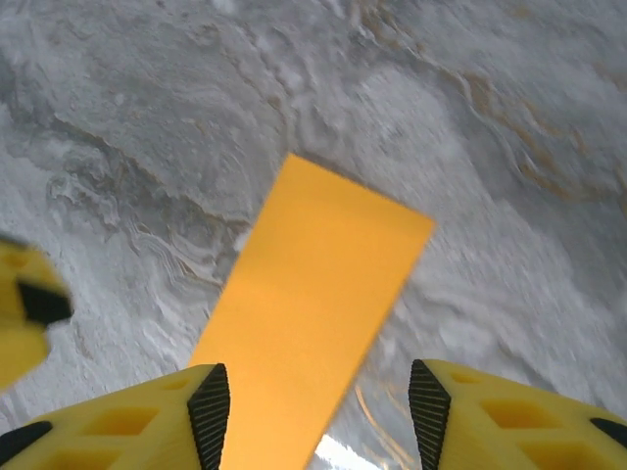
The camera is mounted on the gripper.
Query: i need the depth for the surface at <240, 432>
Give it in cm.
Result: ~22.6 cm
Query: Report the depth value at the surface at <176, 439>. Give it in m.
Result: ~0.063 m
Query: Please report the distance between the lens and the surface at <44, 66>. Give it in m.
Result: ~0.362 m
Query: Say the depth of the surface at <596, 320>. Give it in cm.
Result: ~16.0 cm
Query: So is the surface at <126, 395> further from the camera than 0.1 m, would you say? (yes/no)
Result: no
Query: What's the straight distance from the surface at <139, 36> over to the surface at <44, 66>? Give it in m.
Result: ~0.128 m
